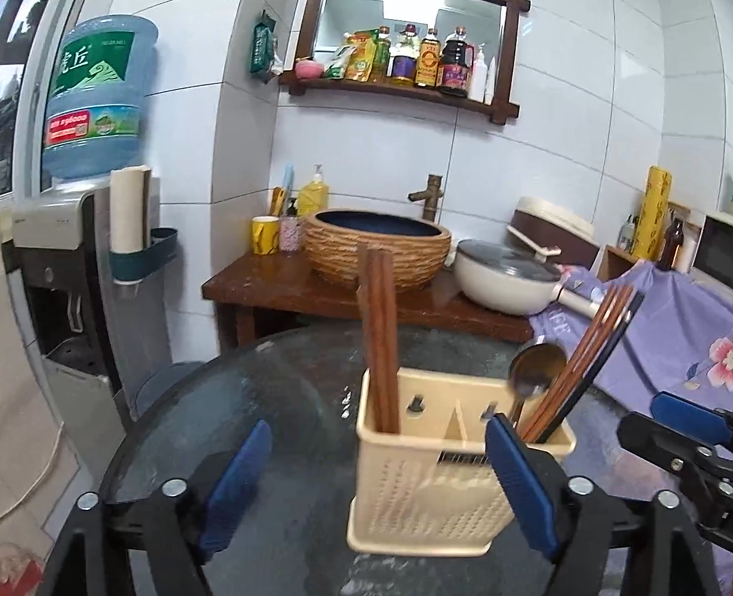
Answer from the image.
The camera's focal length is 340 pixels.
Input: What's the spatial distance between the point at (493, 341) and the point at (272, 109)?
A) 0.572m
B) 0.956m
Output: B
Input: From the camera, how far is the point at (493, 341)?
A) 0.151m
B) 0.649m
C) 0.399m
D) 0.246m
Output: B
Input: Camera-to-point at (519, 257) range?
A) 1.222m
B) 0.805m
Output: B
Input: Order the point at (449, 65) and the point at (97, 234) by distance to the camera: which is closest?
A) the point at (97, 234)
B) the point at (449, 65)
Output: A
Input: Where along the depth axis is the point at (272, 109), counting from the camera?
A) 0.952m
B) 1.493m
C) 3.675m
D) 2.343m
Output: A
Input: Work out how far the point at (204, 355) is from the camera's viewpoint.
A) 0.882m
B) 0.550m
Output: A
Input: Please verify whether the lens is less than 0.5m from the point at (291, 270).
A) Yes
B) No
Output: B
